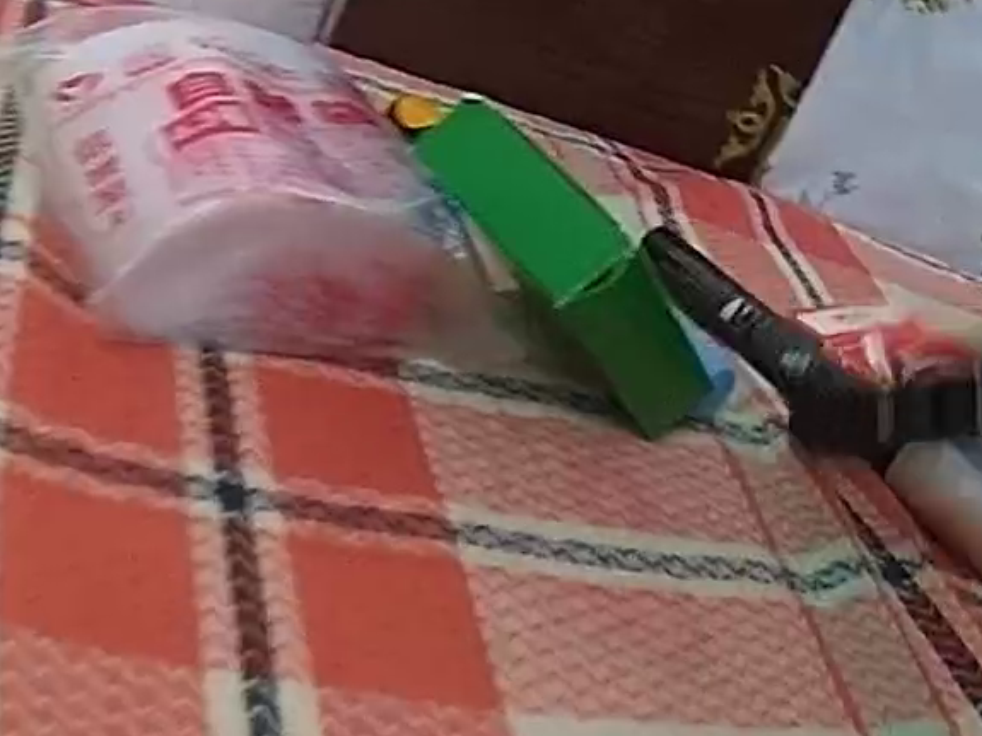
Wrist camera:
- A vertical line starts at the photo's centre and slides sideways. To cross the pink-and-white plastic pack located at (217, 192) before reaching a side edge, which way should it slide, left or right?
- Left.
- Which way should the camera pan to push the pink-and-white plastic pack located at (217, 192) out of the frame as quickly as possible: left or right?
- Right.
